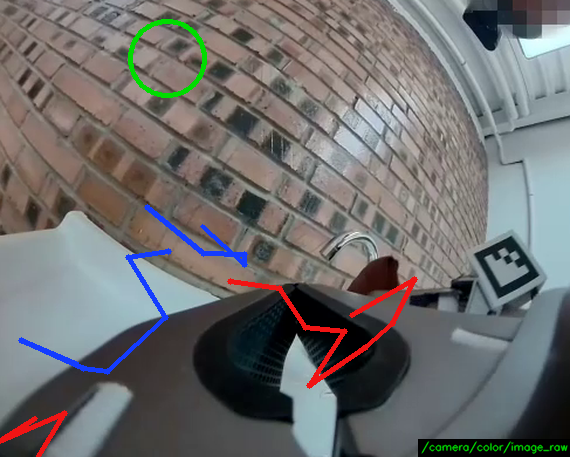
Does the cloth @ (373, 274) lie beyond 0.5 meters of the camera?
no
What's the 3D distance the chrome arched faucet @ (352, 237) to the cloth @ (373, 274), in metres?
The segment joining the chrome arched faucet @ (352, 237) and the cloth @ (373, 274) has a length of 0.075 meters.
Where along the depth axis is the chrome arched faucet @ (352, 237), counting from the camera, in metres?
In this image, the depth of the chrome arched faucet @ (352, 237) is roughly 0.279 meters.
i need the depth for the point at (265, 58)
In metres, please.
The depth of the point at (265, 58) is 0.281 meters.
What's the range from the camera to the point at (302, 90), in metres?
The point at (302, 90) is at a depth of 0.320 meters.
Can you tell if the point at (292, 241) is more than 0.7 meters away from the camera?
no
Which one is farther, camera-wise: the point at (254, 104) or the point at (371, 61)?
Comparing how far the point at (254, 104) and the point at (371, 61) are from the camera, the farther is the point at (371, 61).
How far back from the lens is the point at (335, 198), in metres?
The photo places the point at (335, 198) at a depth of 0.374 meters.
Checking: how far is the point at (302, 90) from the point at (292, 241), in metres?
The 3D distance between the point at (302, 90) and the point at (292, 241) comes to 0.333 meters.
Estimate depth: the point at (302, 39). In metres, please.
The point at (302, 39) lies at roughly 0.302 meters from the camera.
